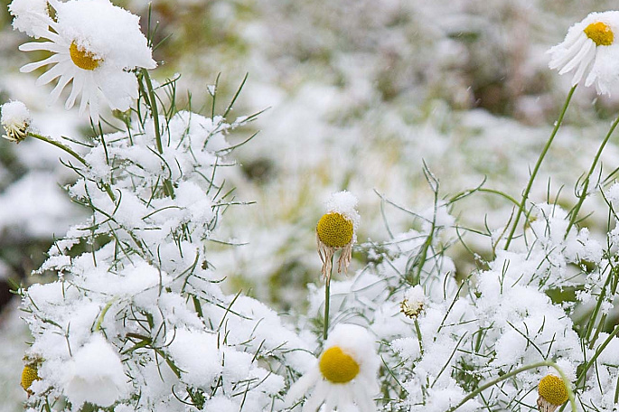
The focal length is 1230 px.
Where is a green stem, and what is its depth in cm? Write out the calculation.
Pixel: (538, 170)
Opposite edges: (503, 248), (576, 85)
Span in pixels = sqrt((576 - 503)^2 + (248 - 85)^2) = 179 px
Physical span: about 5.8 cm
Depth = focal length * physical span / span in pixels = 1230 * 5.8 / 179 = 39.9 cm
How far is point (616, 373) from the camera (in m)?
0.409
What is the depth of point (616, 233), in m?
0.403
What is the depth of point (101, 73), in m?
0.360
